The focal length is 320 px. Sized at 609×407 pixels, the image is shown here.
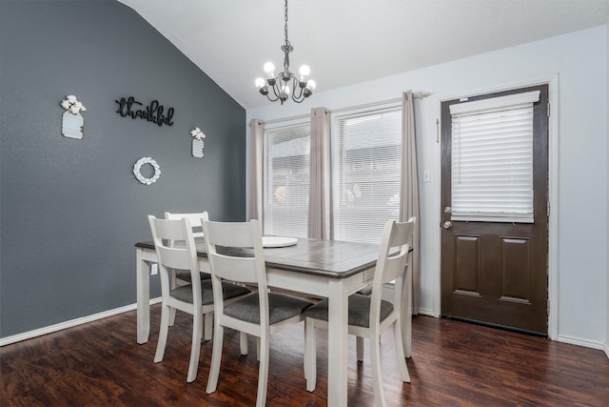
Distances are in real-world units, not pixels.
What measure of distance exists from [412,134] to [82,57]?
10.2ft

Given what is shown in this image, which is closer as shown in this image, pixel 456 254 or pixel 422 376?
pixel 422 376

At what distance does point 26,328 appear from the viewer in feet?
8.49

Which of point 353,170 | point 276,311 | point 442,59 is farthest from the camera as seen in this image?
point 353,170

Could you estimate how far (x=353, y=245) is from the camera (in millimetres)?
2383

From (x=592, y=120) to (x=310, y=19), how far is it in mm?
2420

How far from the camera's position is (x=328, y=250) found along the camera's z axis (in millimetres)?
2168

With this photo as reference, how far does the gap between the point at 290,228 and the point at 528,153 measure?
8.66 feet

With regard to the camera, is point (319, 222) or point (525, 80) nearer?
point (525, 80)

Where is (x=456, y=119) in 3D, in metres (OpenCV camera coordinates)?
(1.41, -0.78, 3.02)

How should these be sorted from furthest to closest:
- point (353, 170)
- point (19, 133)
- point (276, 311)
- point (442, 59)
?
point (353, 170), point (442, 59), point (19, 133), point (276, 311)

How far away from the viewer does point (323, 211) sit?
369 centimetres

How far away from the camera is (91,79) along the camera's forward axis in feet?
9.80

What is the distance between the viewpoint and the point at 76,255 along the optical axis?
2.90m

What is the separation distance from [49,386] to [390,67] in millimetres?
3671

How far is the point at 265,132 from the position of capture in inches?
173

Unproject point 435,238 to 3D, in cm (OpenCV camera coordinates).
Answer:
(125, 34, 311)

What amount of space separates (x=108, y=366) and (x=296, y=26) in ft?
10.3

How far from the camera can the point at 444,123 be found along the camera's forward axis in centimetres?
307

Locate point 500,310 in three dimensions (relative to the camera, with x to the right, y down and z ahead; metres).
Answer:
(1.70, 0.92, 2.82)

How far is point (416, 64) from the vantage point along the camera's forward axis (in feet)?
10.4

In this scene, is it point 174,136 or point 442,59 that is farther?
point 174,136

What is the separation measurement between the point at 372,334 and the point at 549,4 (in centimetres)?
265
